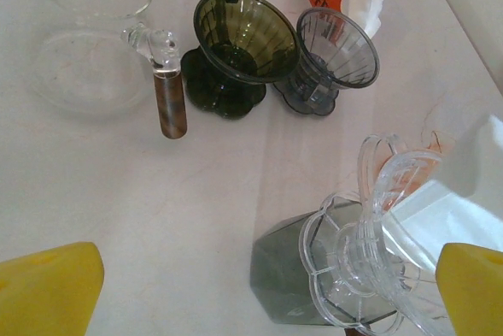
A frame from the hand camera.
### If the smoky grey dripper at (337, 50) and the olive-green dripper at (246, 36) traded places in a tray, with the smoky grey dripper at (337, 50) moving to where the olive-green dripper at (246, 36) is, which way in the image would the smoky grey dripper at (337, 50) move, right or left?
left

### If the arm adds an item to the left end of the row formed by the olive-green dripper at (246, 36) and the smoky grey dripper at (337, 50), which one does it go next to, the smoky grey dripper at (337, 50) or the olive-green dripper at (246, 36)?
the olive-green dripper

